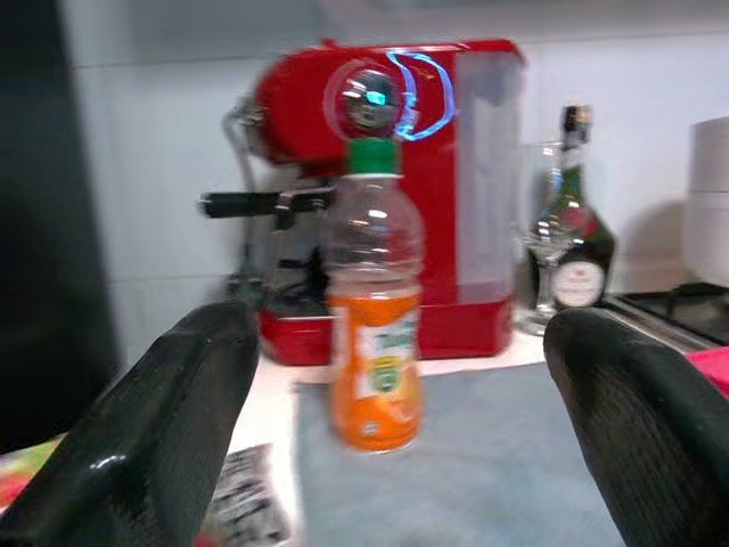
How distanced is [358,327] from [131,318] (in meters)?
0.48

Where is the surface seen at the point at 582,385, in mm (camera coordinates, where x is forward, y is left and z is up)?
(83, -39, -20)

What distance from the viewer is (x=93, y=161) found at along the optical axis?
58.4 cm

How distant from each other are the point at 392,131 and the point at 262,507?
0.29m

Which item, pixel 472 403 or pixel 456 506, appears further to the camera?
pixel 472 403

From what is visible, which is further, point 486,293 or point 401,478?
point 486,293

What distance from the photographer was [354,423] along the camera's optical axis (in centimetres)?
27.7

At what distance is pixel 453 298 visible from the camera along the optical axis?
1.368 ft

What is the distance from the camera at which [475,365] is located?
417mm

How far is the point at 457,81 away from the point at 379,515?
325 millimetres

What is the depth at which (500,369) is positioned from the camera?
39.0cm

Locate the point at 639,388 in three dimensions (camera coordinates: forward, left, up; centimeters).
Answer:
(6.7, -4.0, -1.6)

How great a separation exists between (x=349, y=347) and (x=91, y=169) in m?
0.49

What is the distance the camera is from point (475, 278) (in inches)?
16.46

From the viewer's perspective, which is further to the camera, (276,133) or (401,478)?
(276,133)

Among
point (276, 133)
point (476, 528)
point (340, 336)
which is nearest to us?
point (476, 528)

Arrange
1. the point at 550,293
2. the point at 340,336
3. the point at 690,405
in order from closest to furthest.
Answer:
the point at 690,405, the point at 340,336, the point at 550,293

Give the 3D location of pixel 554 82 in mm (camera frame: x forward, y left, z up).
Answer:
(577, -237, 242)

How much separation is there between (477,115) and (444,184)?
0.07 metres

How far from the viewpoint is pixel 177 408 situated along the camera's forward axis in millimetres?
63

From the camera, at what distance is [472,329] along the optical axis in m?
0.42

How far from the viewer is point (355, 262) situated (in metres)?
0.26

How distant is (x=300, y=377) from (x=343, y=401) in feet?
0.42
